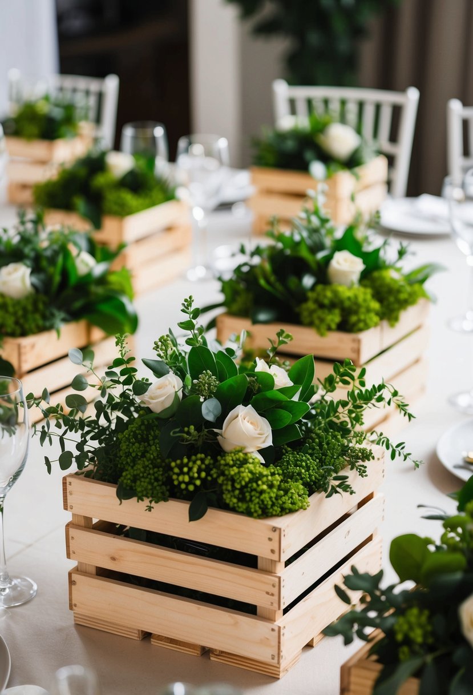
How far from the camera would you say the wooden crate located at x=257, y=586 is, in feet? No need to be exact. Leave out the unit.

5

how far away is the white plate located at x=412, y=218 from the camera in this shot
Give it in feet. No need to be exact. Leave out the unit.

8

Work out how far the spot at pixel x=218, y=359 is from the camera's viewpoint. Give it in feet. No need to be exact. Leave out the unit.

5

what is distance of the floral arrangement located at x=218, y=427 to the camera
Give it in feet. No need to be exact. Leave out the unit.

5

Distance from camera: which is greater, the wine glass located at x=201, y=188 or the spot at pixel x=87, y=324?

wine glass located at x=201, y=188

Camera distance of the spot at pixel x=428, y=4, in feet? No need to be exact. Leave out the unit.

12

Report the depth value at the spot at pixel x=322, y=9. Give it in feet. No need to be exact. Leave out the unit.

12

